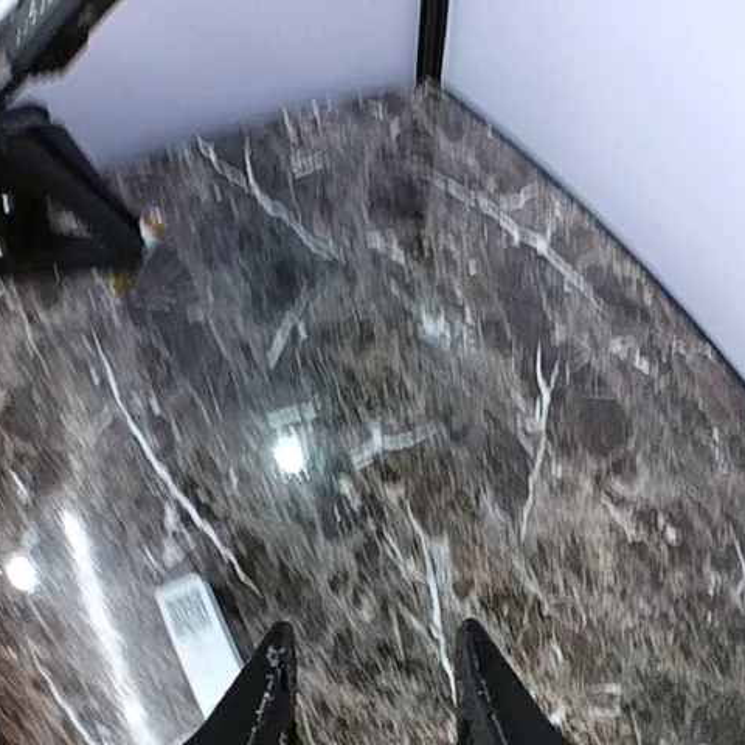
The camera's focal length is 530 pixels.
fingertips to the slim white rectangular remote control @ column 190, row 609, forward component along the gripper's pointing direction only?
Approximately 5.8 in.
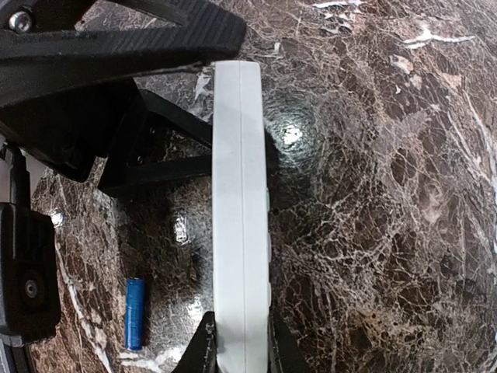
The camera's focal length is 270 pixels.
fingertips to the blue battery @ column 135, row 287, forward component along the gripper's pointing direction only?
Approximately 1.3 in.
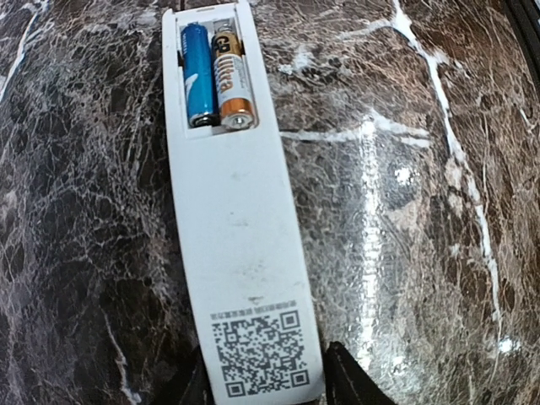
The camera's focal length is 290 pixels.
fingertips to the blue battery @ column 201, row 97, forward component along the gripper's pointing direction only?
Approximately 1.3 in.
